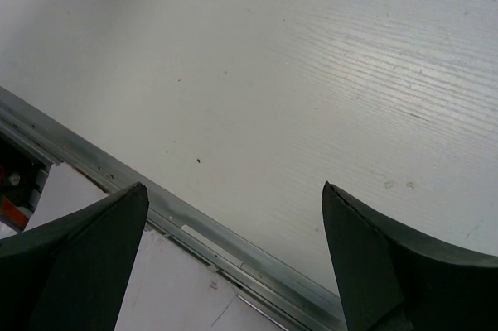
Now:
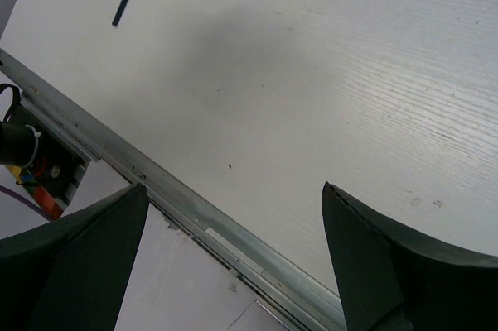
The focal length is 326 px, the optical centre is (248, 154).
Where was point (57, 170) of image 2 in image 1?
[17, 177]
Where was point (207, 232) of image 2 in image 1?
[182, 229]
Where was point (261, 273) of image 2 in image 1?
[241, 266]
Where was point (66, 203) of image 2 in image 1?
[31, 210]
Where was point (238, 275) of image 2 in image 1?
[217, 271]
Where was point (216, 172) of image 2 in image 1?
[185, 167]
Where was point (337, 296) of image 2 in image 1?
[317, 284]
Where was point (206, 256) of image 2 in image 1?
[183, 254]
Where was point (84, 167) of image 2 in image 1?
[45, 171]
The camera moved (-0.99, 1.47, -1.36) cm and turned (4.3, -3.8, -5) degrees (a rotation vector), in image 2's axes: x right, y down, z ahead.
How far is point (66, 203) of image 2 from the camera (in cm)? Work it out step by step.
Match in image 1: (31, 210)
Lens distortion: small
With the camera's turn undone = (31, 210) rotated by (-4.3, 3.8, 5) degrees = (53, 215)
Disparity in x = 53 − 66 = -13 px
Pixels from centre = 53 − 248 = -195 px
Depth = (focal length × move right − pixels from centre × move ahead) / disparity = (326 × (-0.99) − (-195) × (-1.36)) / (-13) = (-322.74 − 265.2) / (-13) = -587.94 / (-13) = 45.2 cm
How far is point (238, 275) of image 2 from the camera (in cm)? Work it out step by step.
Match in image 1: (217, 271)
Lens distortion: small
With the camera's turn undone = (217, 271) rotated by (-4.3, 3.8, 5) degrees = (227, 296)
Disparity in y = 296 − 275 = 21 px
Pixels from centre = 296 − 154 = 142 px
Depth = (focal length × move down − pixels from centre × move ahead) / disparity = (326 × 1.47 − 142 × (-1.36)) / 21 = (479.22 − (-193.12)) / 21 = 672.34 / 21 = 32.0 cm
